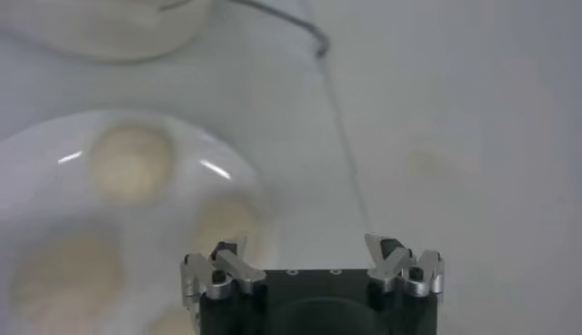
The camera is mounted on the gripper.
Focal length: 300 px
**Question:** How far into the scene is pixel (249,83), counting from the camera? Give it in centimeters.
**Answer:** Maybe 41.3 centimeters.

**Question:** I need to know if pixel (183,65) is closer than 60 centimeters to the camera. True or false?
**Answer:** true

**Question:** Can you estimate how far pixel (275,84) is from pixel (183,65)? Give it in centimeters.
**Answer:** Just about 12.5 centimeters.

